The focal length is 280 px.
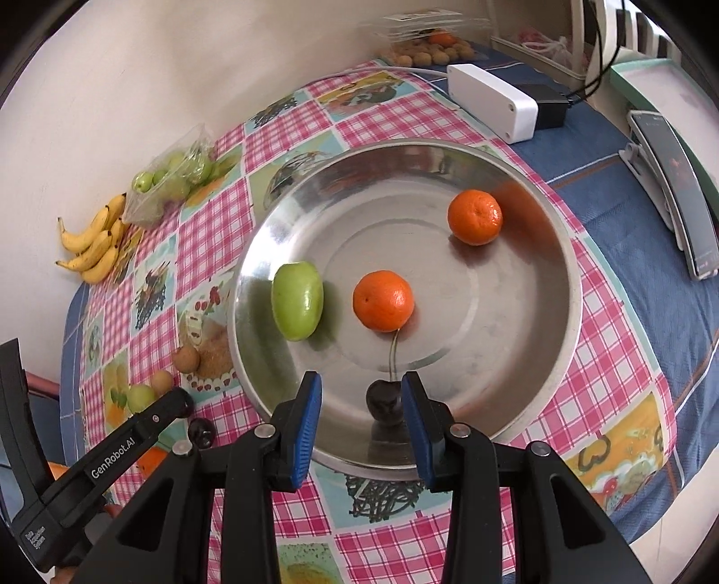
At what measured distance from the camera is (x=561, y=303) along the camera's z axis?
0.406 ft

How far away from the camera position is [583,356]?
0.130 m

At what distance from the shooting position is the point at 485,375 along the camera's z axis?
0.490 feet

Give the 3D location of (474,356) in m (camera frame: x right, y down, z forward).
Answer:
(0.071, 0.029, 0.156)

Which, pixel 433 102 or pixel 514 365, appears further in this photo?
pixel 433 102

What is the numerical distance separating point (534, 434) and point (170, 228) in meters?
0.464

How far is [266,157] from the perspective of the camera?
0.292m

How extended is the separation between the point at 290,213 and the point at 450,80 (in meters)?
0.238

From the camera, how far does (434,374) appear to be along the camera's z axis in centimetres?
16.1

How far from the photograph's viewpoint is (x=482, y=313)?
16.3 cm

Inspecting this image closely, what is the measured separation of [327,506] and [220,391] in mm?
129

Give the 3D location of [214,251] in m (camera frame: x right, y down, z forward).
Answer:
(-0.158, -0.063, 0.269)

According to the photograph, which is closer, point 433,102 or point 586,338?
point 586,338

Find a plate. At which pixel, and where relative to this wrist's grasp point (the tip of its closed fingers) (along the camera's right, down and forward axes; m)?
(348, 404), offset (-0.007, 0.025, 0.041)

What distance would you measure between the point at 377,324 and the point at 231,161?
346 millimetres

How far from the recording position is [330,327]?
194 mm

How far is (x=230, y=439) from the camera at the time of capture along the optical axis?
7.47 inches

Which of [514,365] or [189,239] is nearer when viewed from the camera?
[514,365]
